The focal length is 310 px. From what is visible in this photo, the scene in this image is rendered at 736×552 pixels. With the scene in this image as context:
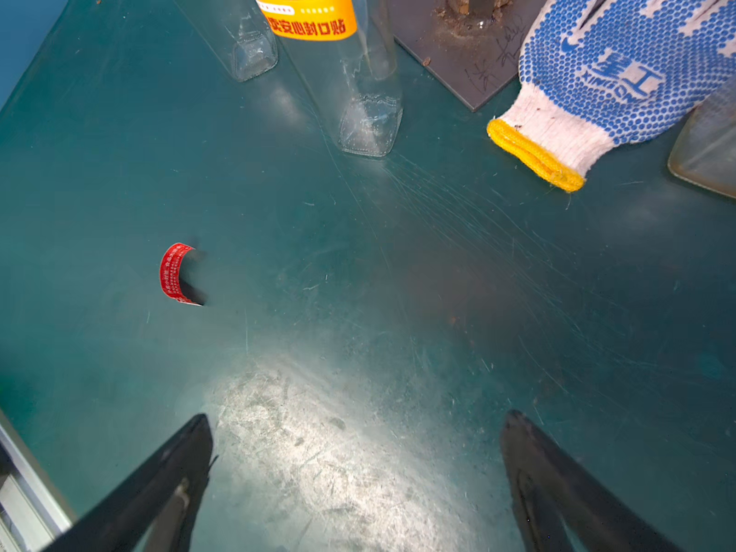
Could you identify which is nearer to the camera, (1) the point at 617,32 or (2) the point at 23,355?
(1) the point at 617,32

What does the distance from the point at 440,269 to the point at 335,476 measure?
0.159 meters

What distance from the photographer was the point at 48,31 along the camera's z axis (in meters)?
0.413

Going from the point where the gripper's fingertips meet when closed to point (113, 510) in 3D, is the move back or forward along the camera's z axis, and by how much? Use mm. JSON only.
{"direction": "back", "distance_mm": 36}

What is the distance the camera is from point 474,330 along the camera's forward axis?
0.740 feet

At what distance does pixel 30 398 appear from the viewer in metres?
0.299

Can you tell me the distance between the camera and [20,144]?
14.90 inches

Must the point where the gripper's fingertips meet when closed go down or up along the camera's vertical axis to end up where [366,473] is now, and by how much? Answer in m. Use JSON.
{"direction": "down", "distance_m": 0.083}

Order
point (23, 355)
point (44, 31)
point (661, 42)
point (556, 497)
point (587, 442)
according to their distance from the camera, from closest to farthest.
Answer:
point (556, 497)
point (587, 442)
point (661, 42)
point (23, 355)
point (44, 31)

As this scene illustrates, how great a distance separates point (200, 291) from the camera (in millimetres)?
278

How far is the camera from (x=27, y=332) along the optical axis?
31.5 cm

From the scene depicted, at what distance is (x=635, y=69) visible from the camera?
0.225 metres

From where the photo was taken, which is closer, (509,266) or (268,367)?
(509,266)

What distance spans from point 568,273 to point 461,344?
8.5 centimetres

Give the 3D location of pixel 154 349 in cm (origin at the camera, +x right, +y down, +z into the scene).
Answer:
(-19.7, 6.3, 27.8)

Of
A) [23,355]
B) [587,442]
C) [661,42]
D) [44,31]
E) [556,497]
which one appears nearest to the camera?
[556,497]

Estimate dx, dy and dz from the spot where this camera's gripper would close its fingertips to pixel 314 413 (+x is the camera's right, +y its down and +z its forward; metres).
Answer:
(-0.036, 0.052, 0.140)

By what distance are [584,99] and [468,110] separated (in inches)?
3.13

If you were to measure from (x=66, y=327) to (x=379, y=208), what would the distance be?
342mm

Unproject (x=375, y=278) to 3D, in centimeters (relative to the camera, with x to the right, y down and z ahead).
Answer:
(0.5, 0.1, 24.6)

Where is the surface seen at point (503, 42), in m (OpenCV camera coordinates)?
(0.113, -0.182, 0.255)

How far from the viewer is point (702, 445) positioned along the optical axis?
0.628ft

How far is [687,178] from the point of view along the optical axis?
8.28 inches

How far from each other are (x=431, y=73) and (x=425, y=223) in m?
0.129

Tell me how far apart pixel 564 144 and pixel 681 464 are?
19.2 centimetres

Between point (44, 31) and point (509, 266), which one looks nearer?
point (509, 266)

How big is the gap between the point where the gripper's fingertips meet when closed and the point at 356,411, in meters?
0.142
